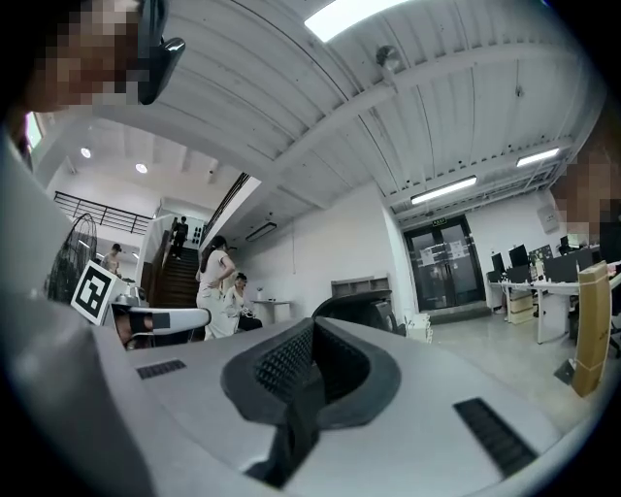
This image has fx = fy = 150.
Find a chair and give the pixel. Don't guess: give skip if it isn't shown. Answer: (356, 309)
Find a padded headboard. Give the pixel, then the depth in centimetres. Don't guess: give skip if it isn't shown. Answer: skip
